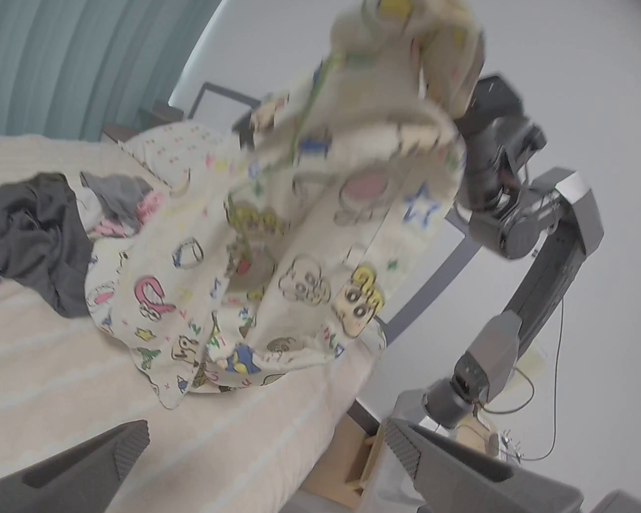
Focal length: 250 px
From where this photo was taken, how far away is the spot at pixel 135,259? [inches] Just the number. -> 7.8
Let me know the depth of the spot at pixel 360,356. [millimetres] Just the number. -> 643
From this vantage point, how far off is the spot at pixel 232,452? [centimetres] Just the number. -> 25.1
